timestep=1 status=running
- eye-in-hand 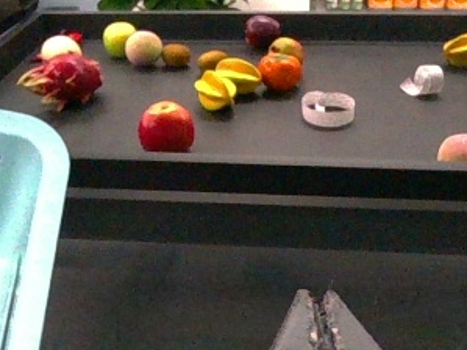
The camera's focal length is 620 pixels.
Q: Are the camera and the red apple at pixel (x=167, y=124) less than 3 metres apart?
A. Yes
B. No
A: A. Yes
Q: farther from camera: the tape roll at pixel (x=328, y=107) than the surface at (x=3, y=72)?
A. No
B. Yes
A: A. No
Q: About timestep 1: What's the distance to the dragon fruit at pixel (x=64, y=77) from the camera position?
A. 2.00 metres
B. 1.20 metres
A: B. 1.20 metres
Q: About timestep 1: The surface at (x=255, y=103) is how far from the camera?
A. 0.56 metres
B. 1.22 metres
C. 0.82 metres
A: B. 1.22 metres
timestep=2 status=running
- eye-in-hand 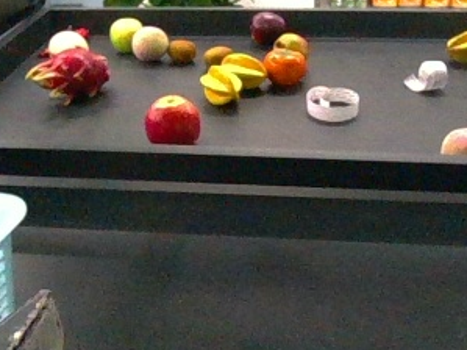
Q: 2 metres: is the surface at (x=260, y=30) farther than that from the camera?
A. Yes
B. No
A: B. No
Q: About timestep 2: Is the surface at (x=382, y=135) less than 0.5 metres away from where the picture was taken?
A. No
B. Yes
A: A. No
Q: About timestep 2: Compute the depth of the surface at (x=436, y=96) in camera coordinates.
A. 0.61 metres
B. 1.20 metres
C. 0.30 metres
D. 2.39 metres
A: B. 1.20 metres
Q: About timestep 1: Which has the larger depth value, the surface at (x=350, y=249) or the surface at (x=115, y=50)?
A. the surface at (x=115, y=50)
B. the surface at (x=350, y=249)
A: A. the surface at (x=115, y=50)
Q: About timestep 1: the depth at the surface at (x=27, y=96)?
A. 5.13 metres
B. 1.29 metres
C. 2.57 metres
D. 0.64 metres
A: B. 1.29 metres
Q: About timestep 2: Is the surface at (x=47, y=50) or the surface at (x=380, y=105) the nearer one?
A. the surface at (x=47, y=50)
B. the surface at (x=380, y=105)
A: B. the surface at (x=380, y=105)
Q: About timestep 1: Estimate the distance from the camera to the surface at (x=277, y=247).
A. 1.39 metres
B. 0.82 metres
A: B. 0.82 metres
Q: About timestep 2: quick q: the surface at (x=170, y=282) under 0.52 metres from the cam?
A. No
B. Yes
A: A. No
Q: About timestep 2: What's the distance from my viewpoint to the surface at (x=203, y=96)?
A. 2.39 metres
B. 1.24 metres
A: B. 1.24 metres
